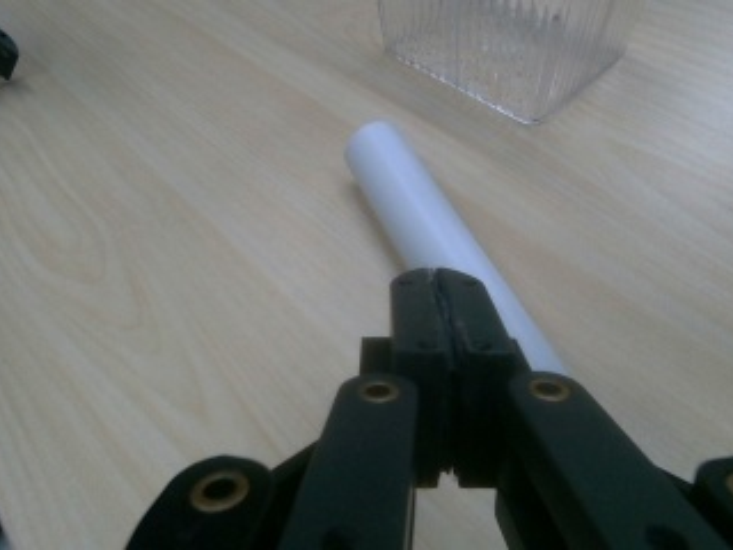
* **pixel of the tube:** (x=422, y=218)
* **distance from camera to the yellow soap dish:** Not found.
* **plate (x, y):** No plate in view.
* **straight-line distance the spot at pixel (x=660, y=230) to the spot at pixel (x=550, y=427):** 16 cm.
